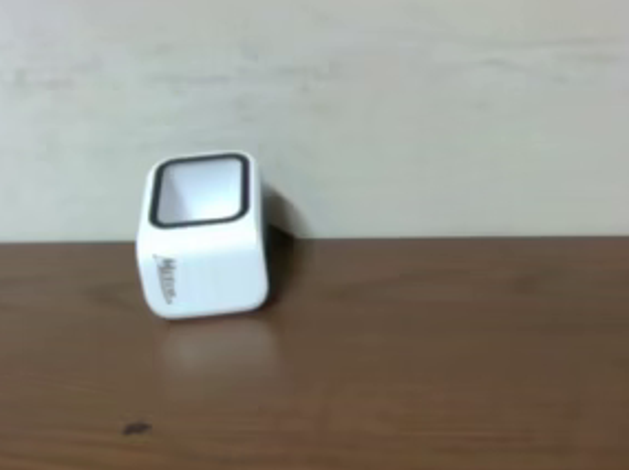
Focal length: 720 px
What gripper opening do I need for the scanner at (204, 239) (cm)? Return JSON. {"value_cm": 9.5}
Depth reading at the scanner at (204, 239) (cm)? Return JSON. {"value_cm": 48.9}
